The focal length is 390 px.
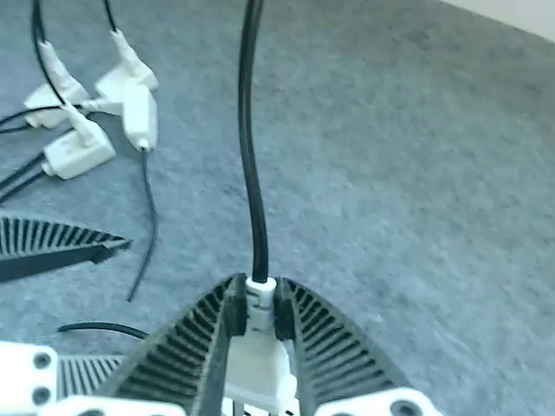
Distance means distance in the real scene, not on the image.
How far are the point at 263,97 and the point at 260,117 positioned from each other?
23mm

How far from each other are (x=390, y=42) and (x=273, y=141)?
0.158 m

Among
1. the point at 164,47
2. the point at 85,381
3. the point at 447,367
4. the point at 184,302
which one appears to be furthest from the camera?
the point at 164,47

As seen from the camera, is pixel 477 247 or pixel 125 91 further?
pixel 125 91

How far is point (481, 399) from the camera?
24.1 cm

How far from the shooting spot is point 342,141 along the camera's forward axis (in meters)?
0.331

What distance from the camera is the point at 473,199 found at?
301mm

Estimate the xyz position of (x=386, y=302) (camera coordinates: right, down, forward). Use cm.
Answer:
(6.8, 6.5, 27.0)

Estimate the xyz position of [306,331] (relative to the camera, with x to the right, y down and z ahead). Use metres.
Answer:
(0.005, 0.031, 0.099)

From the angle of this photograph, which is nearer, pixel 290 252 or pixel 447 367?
pixel 447 367

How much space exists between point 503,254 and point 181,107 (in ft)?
0.955

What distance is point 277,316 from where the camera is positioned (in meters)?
0.116

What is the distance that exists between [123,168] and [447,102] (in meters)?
0.284

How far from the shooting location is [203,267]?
0.290 metres

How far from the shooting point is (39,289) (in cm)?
28.9

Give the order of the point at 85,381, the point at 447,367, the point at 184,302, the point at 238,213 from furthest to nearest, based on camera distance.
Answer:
the point at 238,213, the point at 184,302, the point at 447,367, the point at 85,381

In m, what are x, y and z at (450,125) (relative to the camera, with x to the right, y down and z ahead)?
(0.138, -0.070, 0.333)

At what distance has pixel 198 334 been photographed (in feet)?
0.313

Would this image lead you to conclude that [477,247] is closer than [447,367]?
No

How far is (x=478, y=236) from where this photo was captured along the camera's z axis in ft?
0.944

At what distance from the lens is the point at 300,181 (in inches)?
12.46

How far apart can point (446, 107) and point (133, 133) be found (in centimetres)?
26.6

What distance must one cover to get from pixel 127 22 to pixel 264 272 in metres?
0.397
